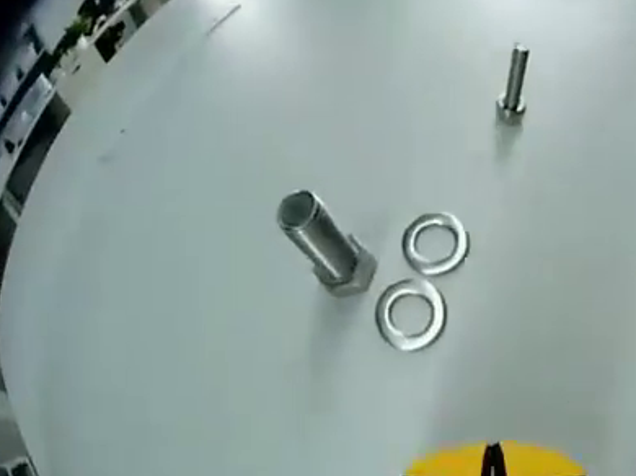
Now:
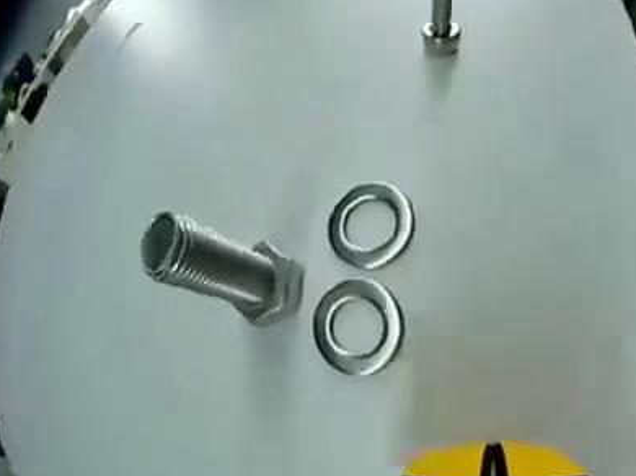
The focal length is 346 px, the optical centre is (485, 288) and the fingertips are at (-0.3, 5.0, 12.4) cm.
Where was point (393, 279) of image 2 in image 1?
[445, 287]
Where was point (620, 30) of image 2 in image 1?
out of view
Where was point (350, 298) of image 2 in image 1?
[408, 292]
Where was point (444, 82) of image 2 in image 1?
[508, 146]
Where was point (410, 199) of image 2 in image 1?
[467, 232]
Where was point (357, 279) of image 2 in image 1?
[417, 280]
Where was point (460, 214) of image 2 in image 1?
[503, 251]
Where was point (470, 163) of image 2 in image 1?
[517, 216]
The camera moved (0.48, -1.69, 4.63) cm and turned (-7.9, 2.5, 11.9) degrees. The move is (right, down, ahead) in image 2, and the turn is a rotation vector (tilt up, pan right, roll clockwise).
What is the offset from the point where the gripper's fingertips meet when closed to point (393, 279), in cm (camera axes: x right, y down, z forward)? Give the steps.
Same point in image 1: (445, 287)
Lens distortion: small
With the camera's turn undone = (445, 287) rotated by (7.9, -2.5, -11.9) degrees = (425, 249)
Shift in x = 425 - 393 = 32 px
Pixels from centre = 425 - 485 = -60 px
Depth = (focal length * move right - pixels from centre * move ahead) / shift = (346 * 0.48 - (-60) * 4.63) / 32 = (166.08 - (-277.8)) / 32 = 443.88 / 32 = 13.9 cm
Right of the camera = (x - centre x) * depth / focal length = (393 - 485) * 13.9 / 346 = -3.7 cm
Down from the camera = (y - centre y) * depth / focal length = (279 - 288) * 13.9 / 346 = -0.4 cm
From the fingertips = (right, down, depth) - fingertips = (-3.7, -0.4, 13.9) - (-0.3, 5.0, 12.4) = (-3.4, -5.4, 1.5) cm
If I closed now, would that point be between the fingertips? no
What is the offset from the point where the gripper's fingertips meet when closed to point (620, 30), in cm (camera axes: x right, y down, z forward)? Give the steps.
Same point in image 1: out of view, so can't triangulate
Estimated depth ~ 17.4 cm
Right of the camera ~ 9.2 cm
Down from the camera ~ -17.7 cm
From the fingertips = (right, down, depth) - fingertips = (9.2, -17.7, 17.4) - (-0.3, 5.0, 12.4) = (9.5, -22.7, 5.0) cm
If I closed now, would that point be between the fingertips? no
